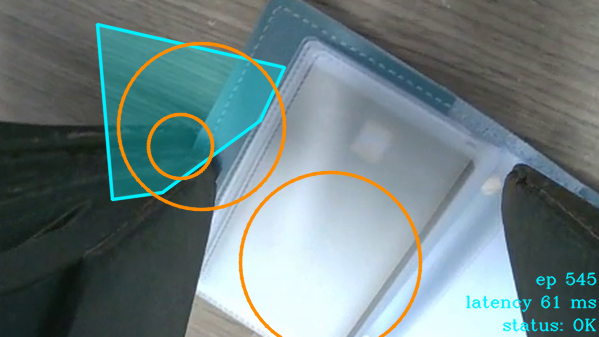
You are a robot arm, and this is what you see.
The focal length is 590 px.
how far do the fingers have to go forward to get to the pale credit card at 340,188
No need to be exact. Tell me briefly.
1 cm forward.

